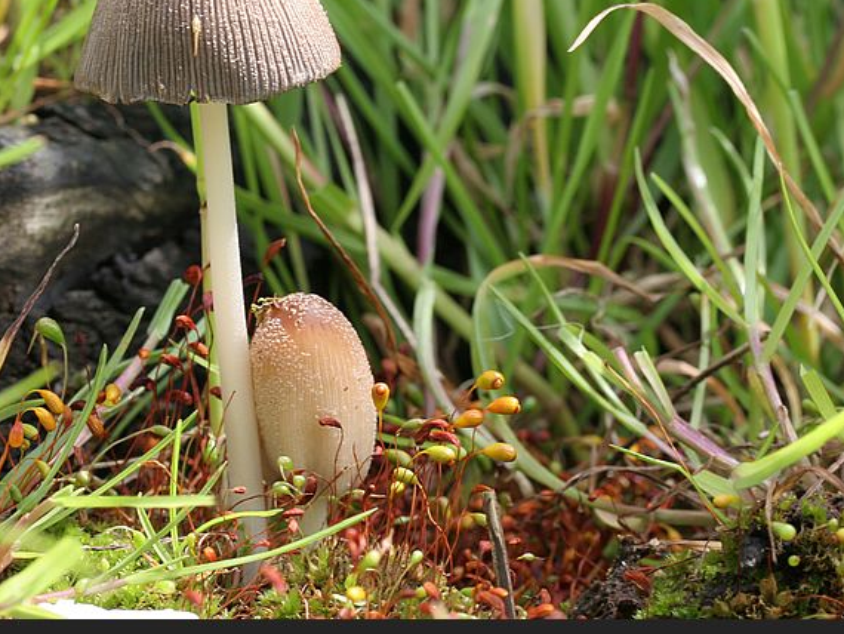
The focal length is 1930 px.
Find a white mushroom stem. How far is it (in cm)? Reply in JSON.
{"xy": [228, 320], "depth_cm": 18.4}
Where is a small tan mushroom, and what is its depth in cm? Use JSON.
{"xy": [313, 394], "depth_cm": 18.2}
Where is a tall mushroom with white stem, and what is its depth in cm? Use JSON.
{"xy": [211, 57], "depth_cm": 17.0}
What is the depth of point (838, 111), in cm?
24.3
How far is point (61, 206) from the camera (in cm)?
22.2
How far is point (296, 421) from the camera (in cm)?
18.3
